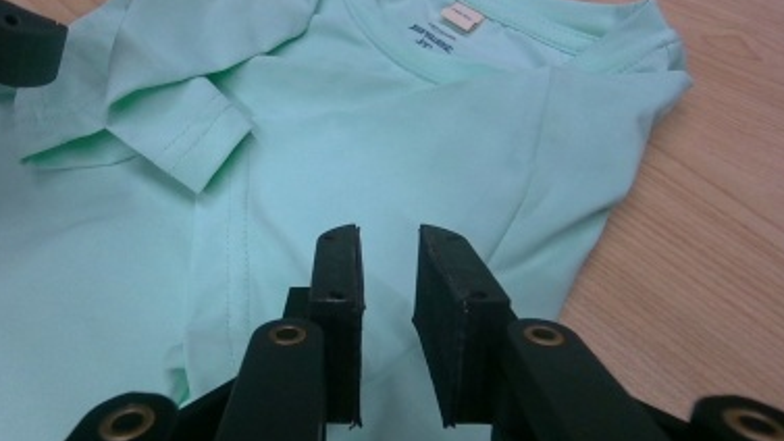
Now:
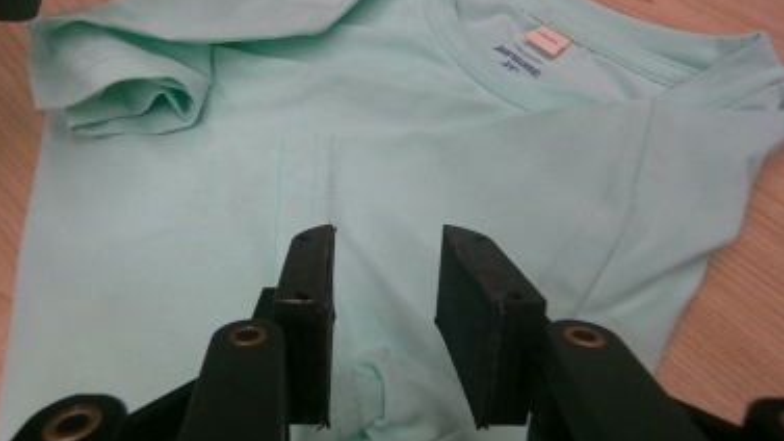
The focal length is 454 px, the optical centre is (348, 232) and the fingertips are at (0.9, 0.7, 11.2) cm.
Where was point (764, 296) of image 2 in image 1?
[658, 247]
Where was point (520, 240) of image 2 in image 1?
[431, 208]
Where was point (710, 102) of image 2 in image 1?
[606, 68]
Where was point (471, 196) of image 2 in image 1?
[388, 169]
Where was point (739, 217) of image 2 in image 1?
[632, 174]
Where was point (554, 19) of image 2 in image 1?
out of view
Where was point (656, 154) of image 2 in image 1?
[555, 119]
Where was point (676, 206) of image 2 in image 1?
[574, 166]
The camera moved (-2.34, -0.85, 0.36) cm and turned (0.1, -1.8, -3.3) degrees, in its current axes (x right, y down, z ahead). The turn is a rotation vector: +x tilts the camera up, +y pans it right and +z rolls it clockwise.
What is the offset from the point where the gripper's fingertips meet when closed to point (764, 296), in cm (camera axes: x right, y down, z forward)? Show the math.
In image 1: (658, 247)
Lens distortion: small
With the camera's turn undone = (658, 247) rotated by (-0.1, 1.8, 3.3) degrees = (678, 267)
Disparity in x = 678 − 764 = -86 px
Pixels from centre = 678 − 348 = 330 px
Depth = (focal length × move right − pixels from centre × move ahead) / disparity = (454 × (-2.34) − 330 × 0.36) / (-86) = (-1062.36 − 118.8) / (-86) = -1181.16 / (-86) = 13.7 cm
Right of the camera ≈ 12.7 cm
Down from the camera ≈ 2.0 cm
From the fingertips = (right, down, depth) − fingertips = (12.7, 2.0, 13.7) − (0.9, 0.7, 11.2) = (11.8, 1.3, 2.5) cm
Between the fingers? no
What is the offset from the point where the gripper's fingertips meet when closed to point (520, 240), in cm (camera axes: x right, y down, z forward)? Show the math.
In image 1: (431, 208)
Lens distortion: small
With the camera's turn undone = (431, 208) rotated by (-0.1, 1.8, 3.3) degrees = (447, 214)
Disparity in x = 447 − 520 = -73 px
Pixels from centre = 447 − 348 = 99 px
Depth = (focal length × move right − pixels from centre × move ahead) / disparity = (454 × (-2.34) − 99 × 0.36) / (-73) = (-1062.36 − 35.64) / (-73) = -1098 / (-73) = 15.0 cm
Right of the camera = (x − centre x) × depth / focal length = (520 − 348) × 15.0 / 454 = 5.7 cm
Down from the camera = (y − centre y) × depth / focal length = (240 − 232) × 15.0 / 454 = 0.3 cm
From the fingertips = (right, down, depth) − fingertips = (5.7, 0.3, 15.0) − (0.9, 0.7, 11.2) = (4.8, -0.4, 3.8) cm
Between the fingers? no
